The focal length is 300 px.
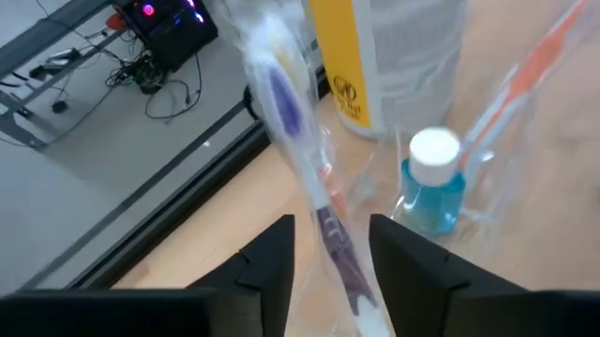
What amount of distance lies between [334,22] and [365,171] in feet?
0.403

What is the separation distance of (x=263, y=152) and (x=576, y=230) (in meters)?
0.250

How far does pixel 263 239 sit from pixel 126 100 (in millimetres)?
2433

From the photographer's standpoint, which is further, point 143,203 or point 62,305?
point 143,203

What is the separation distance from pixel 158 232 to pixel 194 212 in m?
0.036

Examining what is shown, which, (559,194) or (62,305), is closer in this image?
(62,305)

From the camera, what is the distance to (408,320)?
76mm

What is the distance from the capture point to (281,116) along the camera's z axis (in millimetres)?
118

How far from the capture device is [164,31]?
6.533 ft

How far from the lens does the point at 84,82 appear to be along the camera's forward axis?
2453 mm

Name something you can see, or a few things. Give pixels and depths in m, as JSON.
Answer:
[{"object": "blue white-capped bottle", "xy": [433, 187], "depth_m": 0.159}]

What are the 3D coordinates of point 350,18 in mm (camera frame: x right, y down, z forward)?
(28, -91, 179)

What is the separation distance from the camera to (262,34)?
0.376 ft

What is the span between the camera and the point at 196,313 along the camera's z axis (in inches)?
1.40

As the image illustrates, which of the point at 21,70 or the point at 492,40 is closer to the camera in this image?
the point at 492,40

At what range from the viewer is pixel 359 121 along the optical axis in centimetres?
26.0

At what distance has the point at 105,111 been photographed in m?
2.127

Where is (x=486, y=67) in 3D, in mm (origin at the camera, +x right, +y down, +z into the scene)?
(172, -97, 282)
